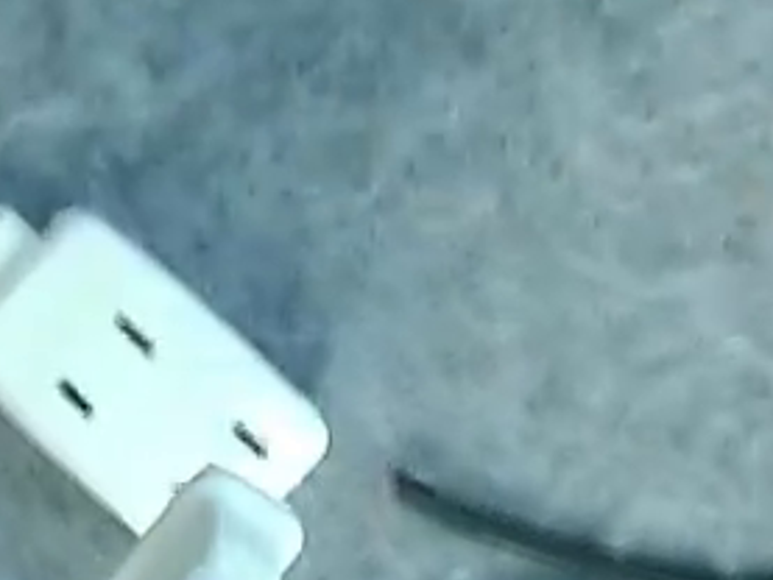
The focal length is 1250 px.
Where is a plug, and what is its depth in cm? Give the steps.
Pixel: (93, 347)
Edges: (48, 452), (192, 292)
Span in the image = √((192 − 48)² + (452 − 292)²) = 215 px
Actual span ≈ 3.1 cm
Distance from the camera = focal length × actual span / span in the image = 1250 × 3.1 / 215 = 18.0 cm
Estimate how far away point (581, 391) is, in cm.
20.6
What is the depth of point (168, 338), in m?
0.180
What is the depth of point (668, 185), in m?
0.201
